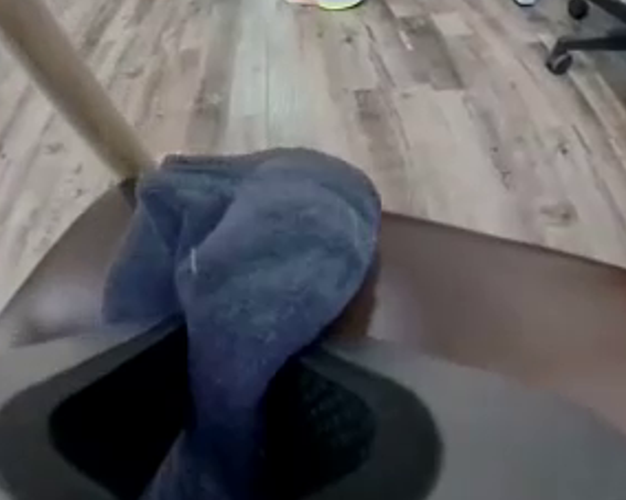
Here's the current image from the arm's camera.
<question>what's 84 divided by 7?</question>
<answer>12</answer>
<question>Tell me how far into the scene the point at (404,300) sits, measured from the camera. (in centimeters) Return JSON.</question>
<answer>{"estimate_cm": 13}</answer>
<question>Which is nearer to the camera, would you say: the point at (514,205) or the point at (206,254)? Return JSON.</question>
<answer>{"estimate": "point at (206,254)"}</answer>
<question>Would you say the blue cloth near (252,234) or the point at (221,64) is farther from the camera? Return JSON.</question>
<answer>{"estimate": "point at (221,64)"}</answer>
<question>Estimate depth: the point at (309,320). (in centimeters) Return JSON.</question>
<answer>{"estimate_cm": 9}</answer>
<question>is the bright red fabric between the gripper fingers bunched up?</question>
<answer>it's bunched up, but blue, not red</answer>
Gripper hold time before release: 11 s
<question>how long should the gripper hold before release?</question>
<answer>11 s</answer>
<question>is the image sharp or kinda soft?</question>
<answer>It's fairly soft and blurry, with little fine detail.</answer>
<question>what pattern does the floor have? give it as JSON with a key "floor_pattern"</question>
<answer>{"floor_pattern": "wood-grain planks"}</answer>
